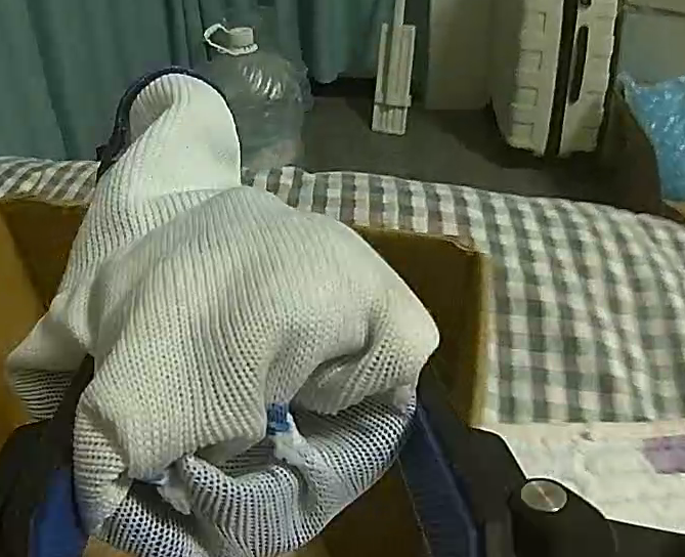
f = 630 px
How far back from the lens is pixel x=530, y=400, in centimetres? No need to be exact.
31 centimetres
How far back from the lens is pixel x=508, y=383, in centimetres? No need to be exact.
32 centimetres
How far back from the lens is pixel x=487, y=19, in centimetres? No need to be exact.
185 centimetres
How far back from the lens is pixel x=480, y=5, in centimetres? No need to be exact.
183 centimetres
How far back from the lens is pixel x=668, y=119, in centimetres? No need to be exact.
126 centimetres
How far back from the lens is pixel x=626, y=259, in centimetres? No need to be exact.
38 centimetres
